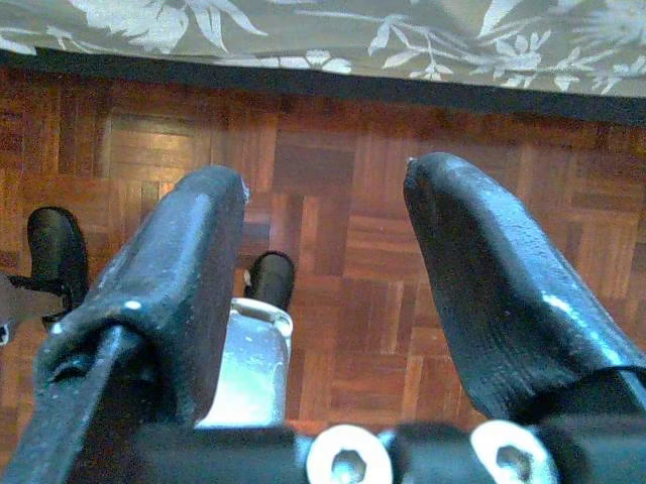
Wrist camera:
Of point <421, 207> and point <630, 262>, which sits deeper in the scene?

Comparing how far point <421, 207> and point <630, 262> are from the camera, the farther is point <630, 262>.

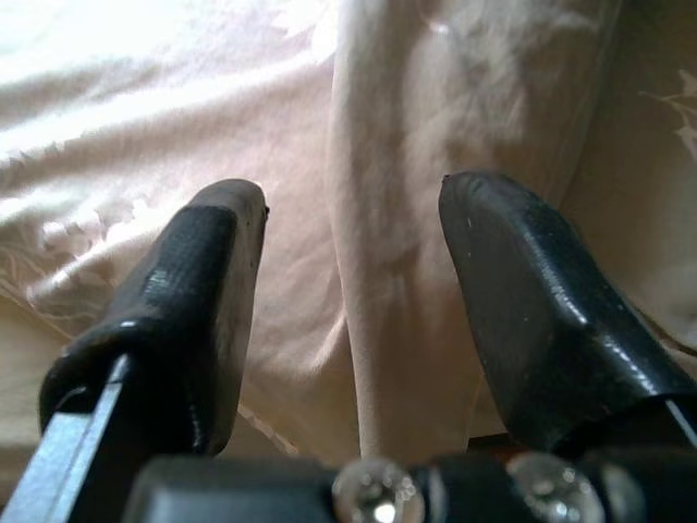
Of point <259, 125> and point <526, 410>, which sits deeper in the scene?

Comparing how far point <259, 125> and point <526, 410> are from the camera, the farther is point <259, 125>.

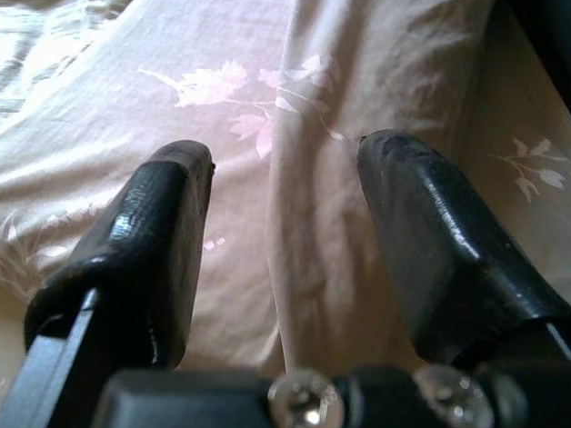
Of point <315, 316> and point <471, 13>, which sits deeper in the scene?

Comparing how far point <315, 316> and point <471, 13> are from the camera, the farther is point <471, 13>.

